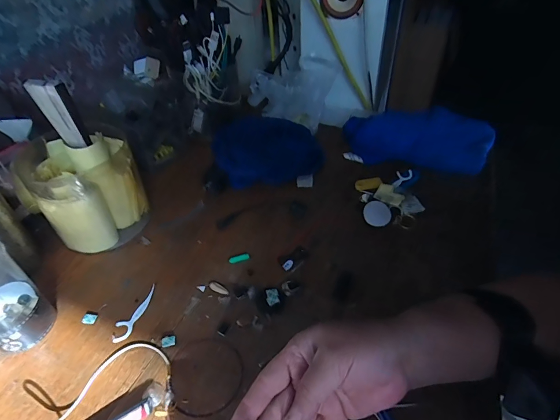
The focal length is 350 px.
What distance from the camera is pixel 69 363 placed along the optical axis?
13.86 inches

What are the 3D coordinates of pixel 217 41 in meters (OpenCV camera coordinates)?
(-0.099, -0.266, 0.551)

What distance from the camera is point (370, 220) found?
473mm

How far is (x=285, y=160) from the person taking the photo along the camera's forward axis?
545mm

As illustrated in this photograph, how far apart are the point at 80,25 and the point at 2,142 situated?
11.24 inches

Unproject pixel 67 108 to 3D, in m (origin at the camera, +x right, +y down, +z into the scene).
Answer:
(-0.226, -0.108, 0.371)

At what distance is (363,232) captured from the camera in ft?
1.50

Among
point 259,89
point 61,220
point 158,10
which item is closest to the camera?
point 61,220

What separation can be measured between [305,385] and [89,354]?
0.25 m

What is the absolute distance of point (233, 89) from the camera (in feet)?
2.06

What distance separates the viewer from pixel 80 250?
451 millimetres

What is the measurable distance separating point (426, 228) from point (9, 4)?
67.2 cm

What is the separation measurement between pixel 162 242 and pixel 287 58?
49.0cm

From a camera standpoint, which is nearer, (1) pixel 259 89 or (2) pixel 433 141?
(2) pixel 433 141

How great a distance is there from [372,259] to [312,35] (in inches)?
16.88

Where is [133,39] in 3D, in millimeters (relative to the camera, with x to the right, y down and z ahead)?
(-300, -350, 712)

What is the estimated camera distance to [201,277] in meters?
0.42

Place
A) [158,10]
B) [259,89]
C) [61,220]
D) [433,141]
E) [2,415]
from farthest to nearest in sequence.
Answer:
[158,10], [259,89], [433,141], [61,220], [2,415]

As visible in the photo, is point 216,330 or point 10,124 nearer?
point 216,330

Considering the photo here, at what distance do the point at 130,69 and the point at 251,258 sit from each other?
1.673 feet

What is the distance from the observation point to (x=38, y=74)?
1.841 ft

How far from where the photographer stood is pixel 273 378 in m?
0.26

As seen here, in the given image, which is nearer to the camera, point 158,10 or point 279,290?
point 279,290
